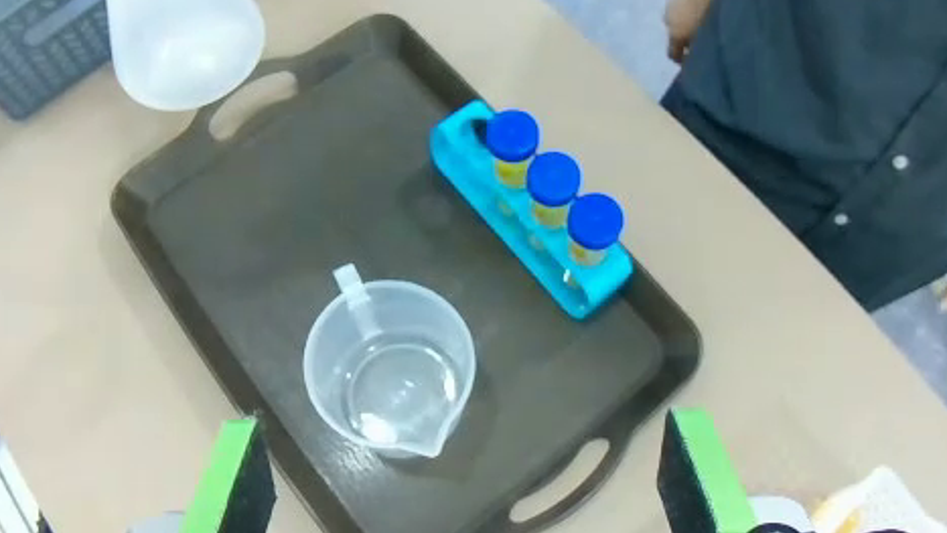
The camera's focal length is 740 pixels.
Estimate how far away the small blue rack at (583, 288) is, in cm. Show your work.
Actual size: about 17.1 cm
Edge pixels: (442, 121), (609, 295)
Size in the image = sqrt((609 - 442)^2 + (295 - 121)^2) = 241 px
Depth = focal length * actual size / size in the image = 740 * 17.1 / 241 = 52.5 cm
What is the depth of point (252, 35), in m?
0.362
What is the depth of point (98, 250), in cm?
55.2
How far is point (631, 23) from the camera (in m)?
1.774
